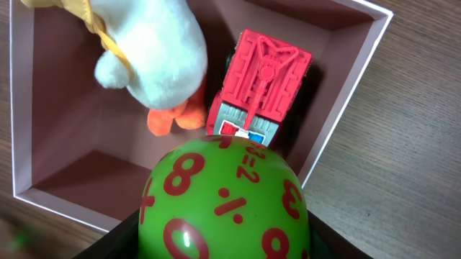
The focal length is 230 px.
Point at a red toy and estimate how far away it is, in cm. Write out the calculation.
Pixel: (269, 63)
Endpoints: (225, 79), (290, 106)
Apparent size = √((290 - 225)² + (106 - 79)²) = 70 px
Actual size ≈ 4.4 cm
Distance = focal length × actual size / apparent size = 230 × 4.4 / 70 = 14.5 cm
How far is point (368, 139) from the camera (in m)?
0.219
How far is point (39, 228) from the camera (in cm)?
30.6
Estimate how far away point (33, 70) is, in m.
0.150
